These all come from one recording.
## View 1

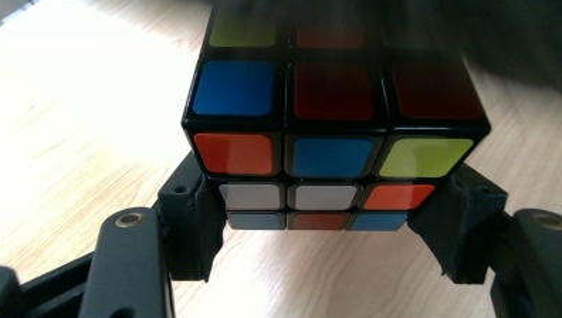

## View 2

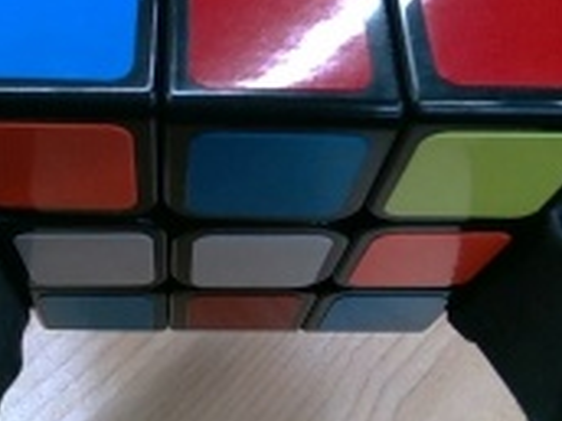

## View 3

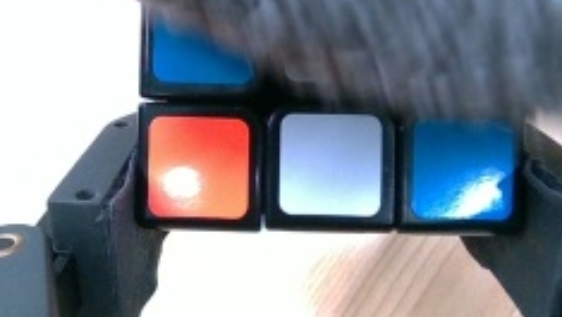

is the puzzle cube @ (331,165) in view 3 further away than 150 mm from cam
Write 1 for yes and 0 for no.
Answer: 0
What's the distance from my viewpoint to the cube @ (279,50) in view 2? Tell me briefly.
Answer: It's roughly 64 mm from the lens.
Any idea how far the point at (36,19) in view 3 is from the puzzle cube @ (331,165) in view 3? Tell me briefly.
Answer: 252 mm
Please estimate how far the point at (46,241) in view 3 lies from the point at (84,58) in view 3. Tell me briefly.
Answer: roughly 198 mm
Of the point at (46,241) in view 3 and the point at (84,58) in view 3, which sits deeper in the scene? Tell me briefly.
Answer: The point at (84,58) in view 3 is further away.
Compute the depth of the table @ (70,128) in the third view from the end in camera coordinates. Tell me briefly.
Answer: Roughly 228 mm.
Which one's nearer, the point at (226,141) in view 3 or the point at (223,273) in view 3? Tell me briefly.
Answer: The point at (226,141) in view 3 is nearer the lens.
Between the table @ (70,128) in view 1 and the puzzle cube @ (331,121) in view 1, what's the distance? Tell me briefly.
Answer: Straight line: 237 mm.
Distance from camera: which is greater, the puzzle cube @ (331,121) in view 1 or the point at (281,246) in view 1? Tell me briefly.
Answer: The point at (281,246) in view 1 is the farther one.
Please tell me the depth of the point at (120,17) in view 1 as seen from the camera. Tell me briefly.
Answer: Looks like 304 mm.
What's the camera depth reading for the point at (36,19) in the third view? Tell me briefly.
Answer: Roughly 274 mm from the viewpoint.
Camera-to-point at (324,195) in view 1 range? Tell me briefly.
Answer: Looks like 84 mm.
